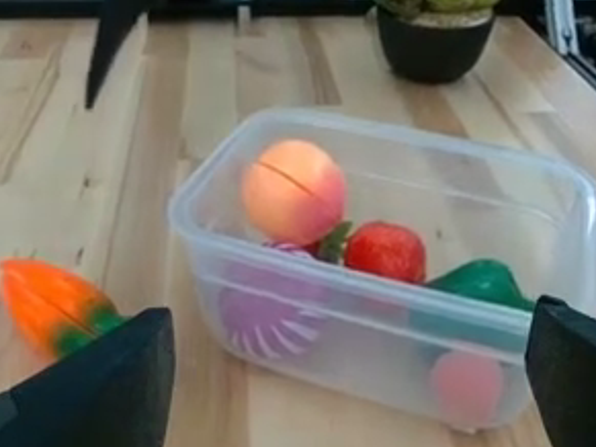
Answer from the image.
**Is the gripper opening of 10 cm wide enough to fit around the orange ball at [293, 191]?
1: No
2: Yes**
2

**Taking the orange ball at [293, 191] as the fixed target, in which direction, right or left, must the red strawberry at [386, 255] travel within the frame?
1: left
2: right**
1

